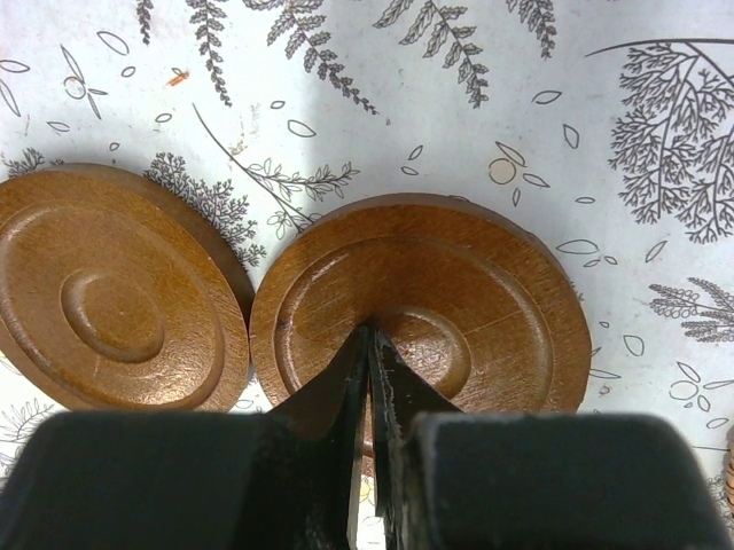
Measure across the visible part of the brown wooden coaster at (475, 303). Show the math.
Real size ≈ 9.9 cm
Opposite edges: (257, 294), (580, 308)
Apparent size = √((580 − 257)² + (308 − 294)²) = 323 px
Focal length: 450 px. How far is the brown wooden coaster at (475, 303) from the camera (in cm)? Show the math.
Depth = focal length × real size ÷ apparent size = 450 × 9.9 ÷ 323 = 13.8 cm
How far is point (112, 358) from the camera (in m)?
0.173
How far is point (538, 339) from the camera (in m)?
0.136
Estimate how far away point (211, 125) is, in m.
0.134
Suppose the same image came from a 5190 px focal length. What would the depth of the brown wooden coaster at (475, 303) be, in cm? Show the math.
Depth = focal length × real size ÷ apparent size = 5190 × 9.9 ÷ 323 = 159.1 cm
